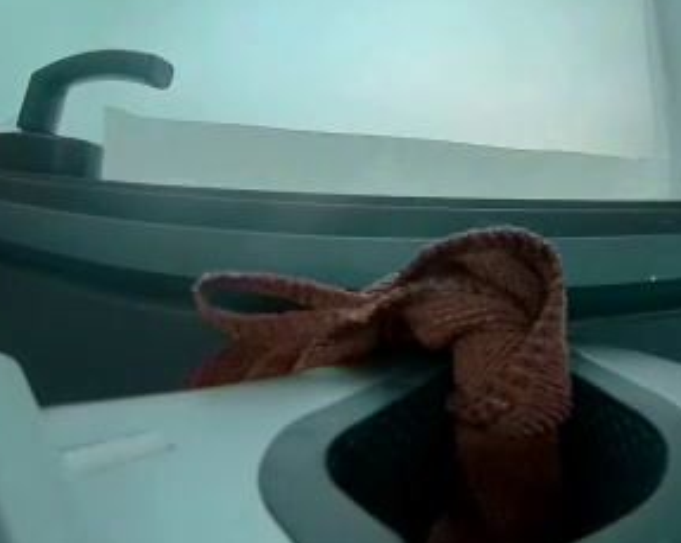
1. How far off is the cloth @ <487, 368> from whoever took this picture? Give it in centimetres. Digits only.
8.0
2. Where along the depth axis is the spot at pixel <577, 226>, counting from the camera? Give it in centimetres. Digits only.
10.6
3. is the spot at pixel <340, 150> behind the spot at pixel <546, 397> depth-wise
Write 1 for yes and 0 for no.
1
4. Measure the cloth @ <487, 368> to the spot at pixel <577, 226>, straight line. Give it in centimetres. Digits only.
6.5
